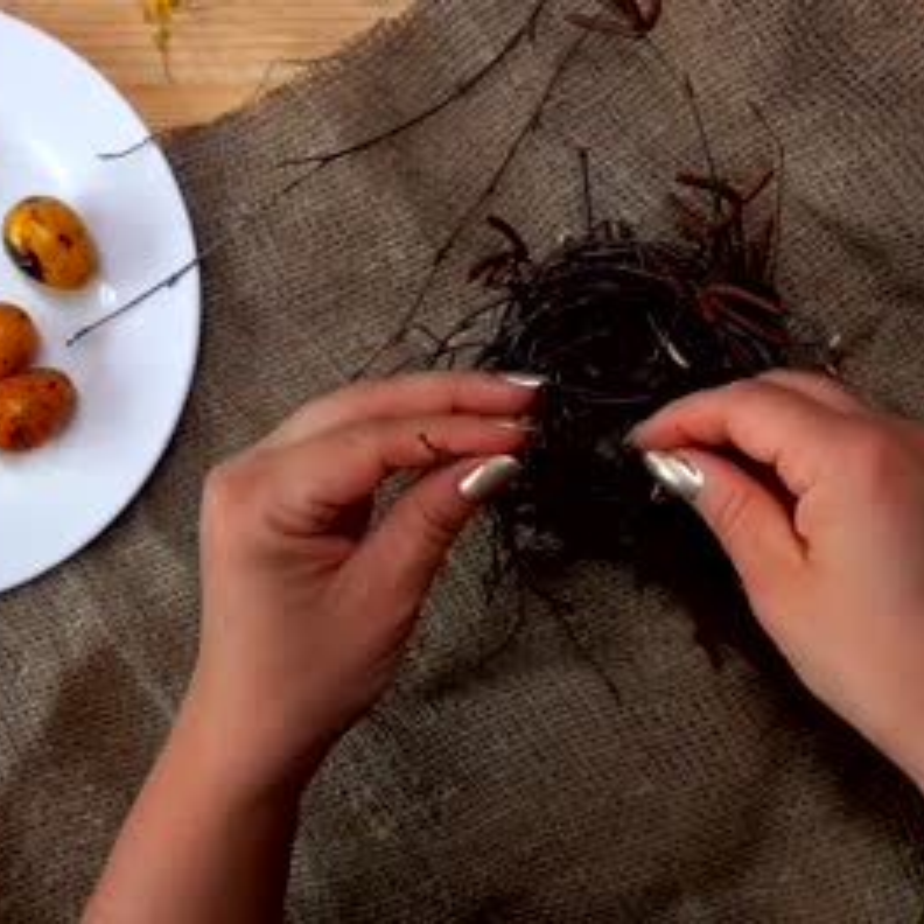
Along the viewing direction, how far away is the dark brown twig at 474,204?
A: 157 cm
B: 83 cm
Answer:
B
